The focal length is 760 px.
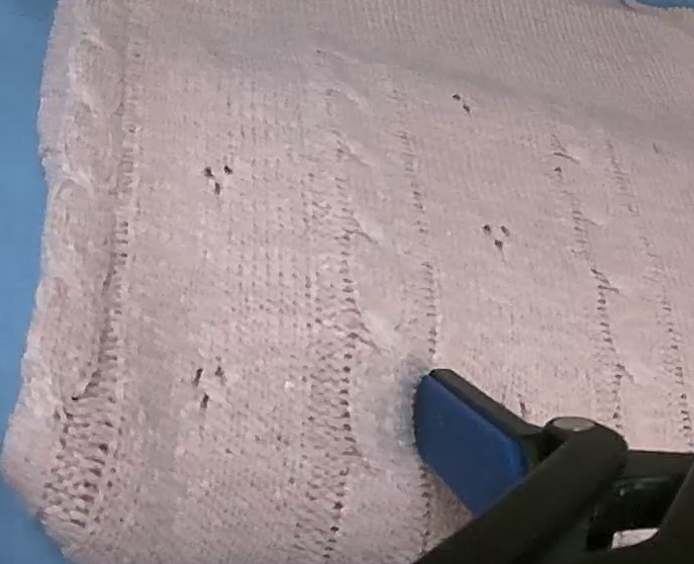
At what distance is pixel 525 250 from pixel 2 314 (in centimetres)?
13.4

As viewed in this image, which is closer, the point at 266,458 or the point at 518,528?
the point at 518,528

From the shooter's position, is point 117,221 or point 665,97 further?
point 665,97

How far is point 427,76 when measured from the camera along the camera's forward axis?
226mm

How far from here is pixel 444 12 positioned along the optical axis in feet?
0.89

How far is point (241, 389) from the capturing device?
0.484 feet

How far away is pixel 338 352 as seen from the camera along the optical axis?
161mm

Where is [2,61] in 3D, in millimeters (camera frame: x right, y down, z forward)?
(-106, -69, 211)

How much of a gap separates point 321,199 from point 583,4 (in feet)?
0.66

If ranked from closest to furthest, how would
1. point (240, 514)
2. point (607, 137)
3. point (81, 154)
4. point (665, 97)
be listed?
point (240, 514) < point (81, 154) < point (607, 137) < point (665, 97)

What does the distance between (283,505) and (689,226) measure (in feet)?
0.51

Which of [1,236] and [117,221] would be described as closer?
[117,221]

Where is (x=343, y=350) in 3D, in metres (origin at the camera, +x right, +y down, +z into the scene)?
(0.000, 0.014, 0.161)

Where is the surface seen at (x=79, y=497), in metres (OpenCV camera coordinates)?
(-0.044, 0.038, 0.119)

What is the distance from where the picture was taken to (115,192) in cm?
15.8

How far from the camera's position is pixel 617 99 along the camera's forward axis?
269 mm

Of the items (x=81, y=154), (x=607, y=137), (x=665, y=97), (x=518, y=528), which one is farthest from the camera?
(x=665, y=97)

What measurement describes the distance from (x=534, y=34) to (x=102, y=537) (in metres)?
0.25

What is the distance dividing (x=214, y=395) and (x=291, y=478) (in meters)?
0.02

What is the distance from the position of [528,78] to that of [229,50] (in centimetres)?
11.8

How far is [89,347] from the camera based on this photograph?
0.13 meters

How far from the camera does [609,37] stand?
0.30m

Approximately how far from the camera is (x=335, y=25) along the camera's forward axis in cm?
23.9
